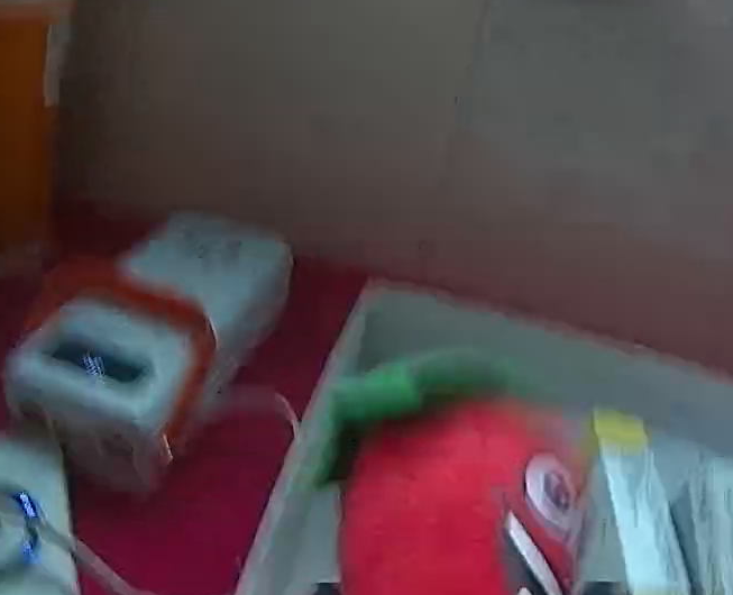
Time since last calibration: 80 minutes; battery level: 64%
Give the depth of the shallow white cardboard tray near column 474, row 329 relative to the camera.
Looks like 0.33 m.
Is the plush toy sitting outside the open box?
No, it's inside the box.
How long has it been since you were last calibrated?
It has been 80 minutes since my last calibration.
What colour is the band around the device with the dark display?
The band is orange-red.
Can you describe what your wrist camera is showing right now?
I see a blurry view of a surface with an open, pale box or tray holding a round plush toy with a face and some other items. To the left of it is a white device with a dark display, and a pale cable runs nearby. A plain wall is behind them.
